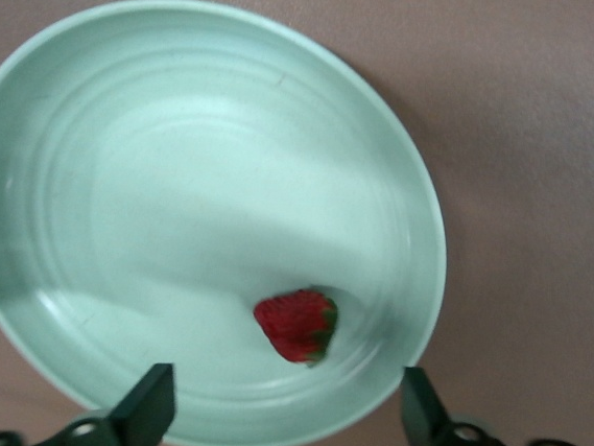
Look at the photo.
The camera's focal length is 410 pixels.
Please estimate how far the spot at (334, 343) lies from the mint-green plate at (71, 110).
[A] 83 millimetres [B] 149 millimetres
[B] 149 millimetres
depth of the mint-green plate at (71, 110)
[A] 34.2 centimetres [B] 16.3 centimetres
[B] 16.3 centimetres
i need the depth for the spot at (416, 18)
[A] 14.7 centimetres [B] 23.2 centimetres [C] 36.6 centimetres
[A] 14.7 centimetres
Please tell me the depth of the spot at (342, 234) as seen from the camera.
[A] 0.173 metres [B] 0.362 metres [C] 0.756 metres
[A] 0.173 metres
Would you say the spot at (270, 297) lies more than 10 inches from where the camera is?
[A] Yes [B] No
[B] No
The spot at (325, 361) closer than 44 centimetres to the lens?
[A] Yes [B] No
[A] Yes
